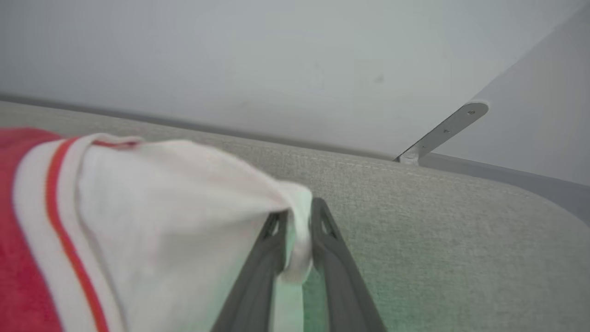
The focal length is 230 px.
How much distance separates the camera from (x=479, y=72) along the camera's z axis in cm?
20.6

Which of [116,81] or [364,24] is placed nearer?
[364,24]

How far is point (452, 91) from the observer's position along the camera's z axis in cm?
23.0

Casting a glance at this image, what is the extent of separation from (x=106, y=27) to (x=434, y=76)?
29.1 cm

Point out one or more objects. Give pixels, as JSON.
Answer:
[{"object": "pale wall", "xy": [276, 60]}, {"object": "metal bracket", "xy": [442, 131]}]

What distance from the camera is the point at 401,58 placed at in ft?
0.65

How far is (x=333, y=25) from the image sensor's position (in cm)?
17.3

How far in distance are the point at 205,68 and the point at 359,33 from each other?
143 mm

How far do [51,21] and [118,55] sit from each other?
0.05m

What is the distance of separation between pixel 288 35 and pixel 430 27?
0.11 meters

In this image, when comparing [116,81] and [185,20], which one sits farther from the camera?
[116,81]

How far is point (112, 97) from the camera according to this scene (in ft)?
0.84

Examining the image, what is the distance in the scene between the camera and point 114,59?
0.681 ft

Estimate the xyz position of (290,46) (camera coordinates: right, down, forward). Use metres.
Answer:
(-0.003, -0.102, 0.192)

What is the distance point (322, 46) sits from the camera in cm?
19.1

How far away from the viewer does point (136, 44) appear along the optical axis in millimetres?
193

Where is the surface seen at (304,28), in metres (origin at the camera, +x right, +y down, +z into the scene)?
(0.008, -0.108, 0.176)
